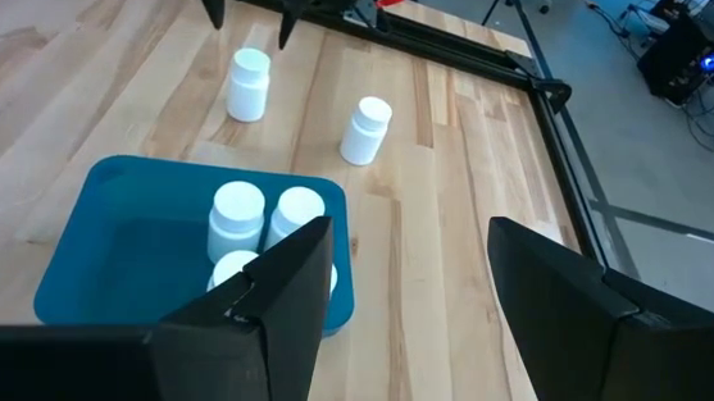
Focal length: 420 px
How wide is the round cap near (239, 201), so I know how far to open the claw in centimeters? Digits only.
3.4
